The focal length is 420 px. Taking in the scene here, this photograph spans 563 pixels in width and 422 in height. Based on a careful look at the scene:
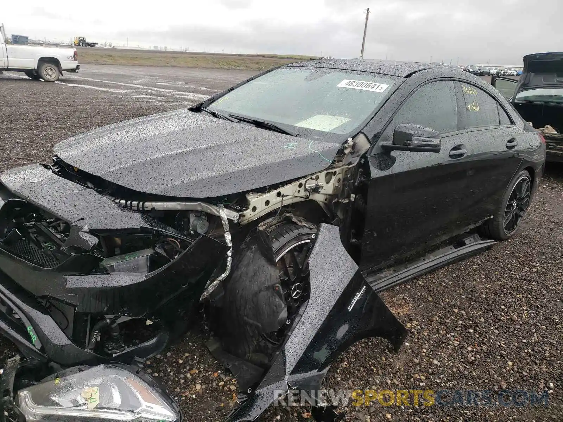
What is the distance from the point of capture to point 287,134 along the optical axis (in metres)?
2.79

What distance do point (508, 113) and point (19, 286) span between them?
160 inches

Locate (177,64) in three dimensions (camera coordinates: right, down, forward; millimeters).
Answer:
(-8084, -11394, 32906)

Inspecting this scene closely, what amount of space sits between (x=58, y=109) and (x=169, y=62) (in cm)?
2690

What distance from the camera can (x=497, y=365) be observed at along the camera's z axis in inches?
104

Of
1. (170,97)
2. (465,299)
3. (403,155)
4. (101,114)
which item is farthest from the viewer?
(170,97)

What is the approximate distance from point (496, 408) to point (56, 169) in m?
2.90

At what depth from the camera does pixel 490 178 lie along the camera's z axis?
3607mm

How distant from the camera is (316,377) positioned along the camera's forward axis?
1.95m

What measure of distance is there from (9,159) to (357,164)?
503 centimetres

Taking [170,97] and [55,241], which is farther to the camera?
[170,97]

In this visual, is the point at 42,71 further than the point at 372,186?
Yes

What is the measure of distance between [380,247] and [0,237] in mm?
2346

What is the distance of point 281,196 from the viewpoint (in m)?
2.29

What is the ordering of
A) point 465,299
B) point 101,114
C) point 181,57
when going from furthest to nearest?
point 181,57, point 101,114, point 465,299

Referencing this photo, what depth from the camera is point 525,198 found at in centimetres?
443

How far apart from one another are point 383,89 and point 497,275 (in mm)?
2046

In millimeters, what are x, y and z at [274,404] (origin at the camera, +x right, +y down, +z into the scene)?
(-35, 990, 2160)

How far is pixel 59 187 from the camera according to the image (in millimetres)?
2309

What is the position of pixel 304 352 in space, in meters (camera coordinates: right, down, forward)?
(0.10, 0.65, 1.95)

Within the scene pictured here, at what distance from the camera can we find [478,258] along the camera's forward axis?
4.09 meters

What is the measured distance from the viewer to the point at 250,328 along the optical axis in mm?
2100

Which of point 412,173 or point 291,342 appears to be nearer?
point 291,342
